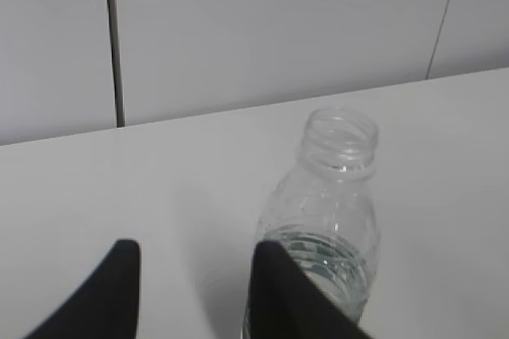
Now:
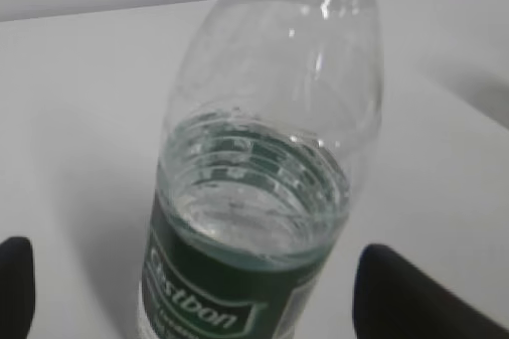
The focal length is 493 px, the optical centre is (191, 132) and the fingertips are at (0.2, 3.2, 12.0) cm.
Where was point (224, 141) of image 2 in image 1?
[297, 243]
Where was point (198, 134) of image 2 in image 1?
[280, 238]
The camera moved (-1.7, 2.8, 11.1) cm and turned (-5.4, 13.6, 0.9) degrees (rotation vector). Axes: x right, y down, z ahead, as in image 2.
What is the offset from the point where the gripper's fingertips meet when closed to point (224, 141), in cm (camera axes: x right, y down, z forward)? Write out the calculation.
Same point in image 1: (297, 243)
Lens distortion: small
Corrected for the turn = (297, 243) rotated by (5.4, -13.6, -0.9) degrees = (179, 192)
Disparity in y = 192 - 141 = 51 px
Pixels from centre = 192 - 132 = 60 px
Depth = (focal length * move down - pixels from centre * move ahead) / disparity = (493 * 2.8 - 60 * 11.1) / 51 = (1380.4 - 666) / 51 = 714.4 / 51 = 14.0 cm
Right of the camera = (x - centre x) * depth / focal length = (224 - 191) * 14.0 / 493 = 0.9 cm
Down from the camera = (y - centre y) * depth / focal length = (141 - 132) * 14.0 / 493 = 0.3 cm
Offset = (right, down, depth) - fingertips = (0.9, 0.3, 14.0) - (0.2, 3.2, 12.0) = (0.7, -2.9, 2.0) cm
Would closing now pinch that exact spot? no
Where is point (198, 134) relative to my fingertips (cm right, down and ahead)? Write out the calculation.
Same point in image 1: (280, 238)
Lens distortion: small
Corrected for the turn = (280, 238) rotated by (5.4, -13.6, -0.9) degrees = (163, 188)
Disparity in y = 188 - 134 = 54 px
Pixels from centre = 188 - 132 = 56 px
Depth = (focal length * move down - pixels from centre * move ahead) / disparity = (493 * 2.8 - 56 * 11.1) / 54 = (1380.4 - 621.6) / 54 = 758.8 / 54 = 14.1 cm
Right of the camera = (x - centre x) * depth / focal length = (198 - 191) * 14.1 / 493 = 0.2 cm
Down from the camera = (y - centre y) * depth / focal length = (134 - 132) * 14.1 / 493 = 0.1 cm
Offset = (right, down, depth) - fingertips = (0.2, 0.1, 14.1) - (0.2, 3.2, 12.0) = (0.0, -3.1, 2.1) cm
Would closing now pinch that exact spot? no
